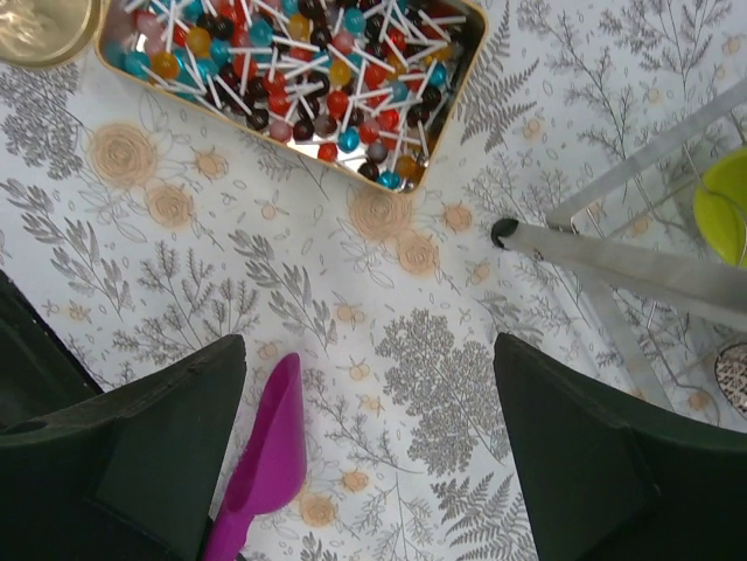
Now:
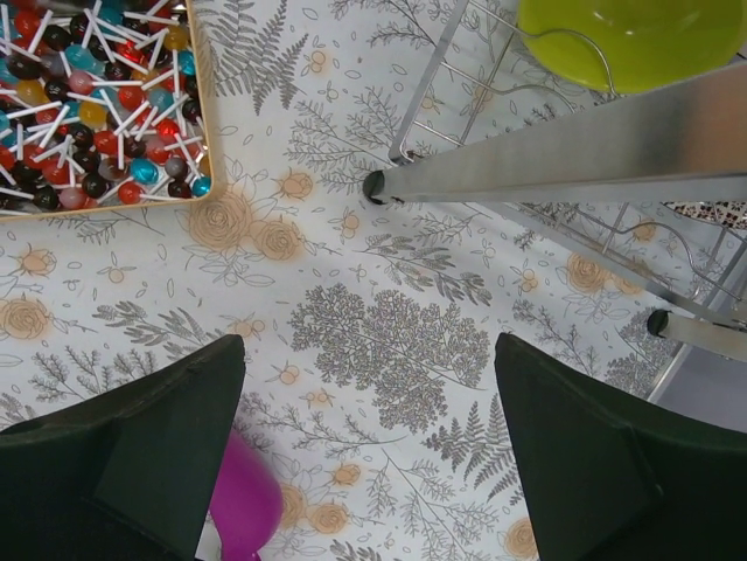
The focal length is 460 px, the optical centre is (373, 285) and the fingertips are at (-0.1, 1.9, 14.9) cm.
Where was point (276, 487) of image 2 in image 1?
[305, 464]
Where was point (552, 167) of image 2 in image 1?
out of view
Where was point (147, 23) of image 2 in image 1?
[426, 27]
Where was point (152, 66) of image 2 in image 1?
[410, 61]
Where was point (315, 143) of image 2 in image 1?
[492, 192]
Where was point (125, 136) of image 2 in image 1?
[354, 105]
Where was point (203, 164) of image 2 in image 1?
[401, 162]
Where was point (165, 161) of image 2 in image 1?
[371, 143]
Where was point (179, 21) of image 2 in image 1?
[450, 38]
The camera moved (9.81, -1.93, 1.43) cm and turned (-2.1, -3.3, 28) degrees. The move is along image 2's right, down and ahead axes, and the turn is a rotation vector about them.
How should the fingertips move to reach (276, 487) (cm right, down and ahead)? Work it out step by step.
Same point in image 1: (305, 464)
Lens distortion: small
Corrected for the turn = (305, 464) rotated by (2.1, 3.3, -28) degrees = (418, 450)
Parallax in x = 418 − 276 = 142 px
Pixels from centre = 418 − 373 = 45 px
Depth = (focal length × move right − pixels from centre × move ahead) ÷ parallax = (460 × 9.81 − 45 × 1.43) ÷ 142 = (4512.6 − 64.35) ÷ 142 = 4448.25 ÷ 142 = 31.3 cm
Right of the camera = (x − centre x) × depth ÷ focal length = (276 − 373) × 31.3 ÷ 460 = -6.6 cm
Down from the camera = (y − centre y) × depth ÷ focal length = (487 − 285) × 31.3 ÷ 460 = 13.7 cm
Offset = (right, down, depth) − fingertips = (-6.6, 13.7, 31.3) − (-0.1, 1.9, 14.9) = (-6.5, 11.8, 16.4) cm
Between the fingers? no
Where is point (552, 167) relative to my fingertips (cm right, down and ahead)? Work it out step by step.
Same point in image 1: out of view, so can't triangulate
Depth by eye ≈ 13.1 cm
Right of the camera = (x − centre x) × depth ÷ focal length = (552 − 373) × 13.1 ÷ 460 = 5.1 cm
Down from the camera = (y − centre y) × depth ÷ focal length = (167 − 285) × 13.1 ÷ 460 = -3.4 cm
Offset = (right, down, depth) − fingertips = (5.1, -3.4, 13.1) − (-0.1, 1.9, 14.9) = (5.2, -5.3, -1.8) cm
Between the fingers? no
